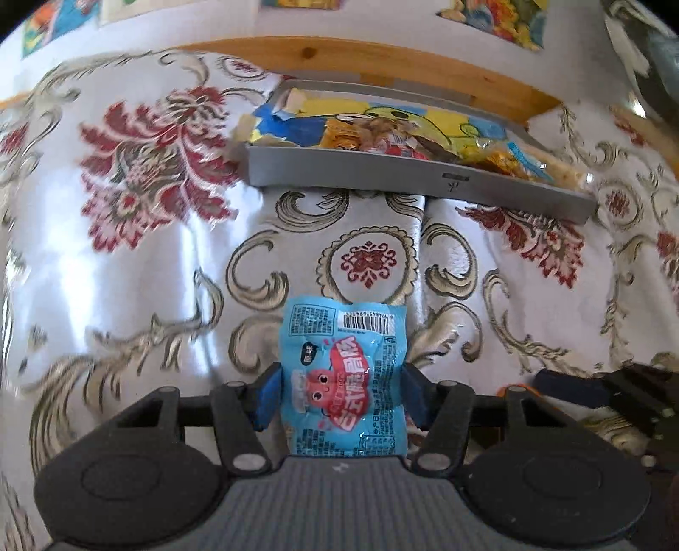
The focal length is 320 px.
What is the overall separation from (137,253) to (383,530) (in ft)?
0.635

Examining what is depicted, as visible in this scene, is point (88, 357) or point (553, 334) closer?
point (88, 357)

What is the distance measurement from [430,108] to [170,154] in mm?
381

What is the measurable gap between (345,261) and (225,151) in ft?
0.459

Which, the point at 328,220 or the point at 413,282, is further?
the point at 328,220

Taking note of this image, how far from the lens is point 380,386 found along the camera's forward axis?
141 millimetres

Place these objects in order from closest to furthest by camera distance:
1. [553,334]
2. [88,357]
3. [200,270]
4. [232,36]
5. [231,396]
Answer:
1. [231,396]
2. [88,357]
3. [200,270]
4. [553,334]
5. [232,36]

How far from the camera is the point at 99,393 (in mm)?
110

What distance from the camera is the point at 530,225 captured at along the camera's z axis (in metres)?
0.246

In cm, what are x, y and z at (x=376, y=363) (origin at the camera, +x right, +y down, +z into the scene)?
(1.6, 3.2, 14.5)

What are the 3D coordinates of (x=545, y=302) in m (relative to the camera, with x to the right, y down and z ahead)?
(0.165, 0.007, 0.217)

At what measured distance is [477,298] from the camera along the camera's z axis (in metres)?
0.204

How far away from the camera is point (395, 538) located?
3.9cm

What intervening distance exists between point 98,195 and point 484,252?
287 millimetres

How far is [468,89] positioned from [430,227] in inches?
14.05

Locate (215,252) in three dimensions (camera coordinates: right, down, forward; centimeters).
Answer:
(-8.8, -2.9, 20.5)

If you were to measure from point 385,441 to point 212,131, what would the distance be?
26.3 cm

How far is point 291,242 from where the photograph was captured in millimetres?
228

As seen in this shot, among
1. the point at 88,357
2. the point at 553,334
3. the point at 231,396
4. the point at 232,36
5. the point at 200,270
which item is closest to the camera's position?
the point at 231,396

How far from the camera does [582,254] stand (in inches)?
9.28

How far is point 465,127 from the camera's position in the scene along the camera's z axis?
0.399m

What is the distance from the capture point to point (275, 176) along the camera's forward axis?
240mm

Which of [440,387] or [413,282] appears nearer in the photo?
[440,387]
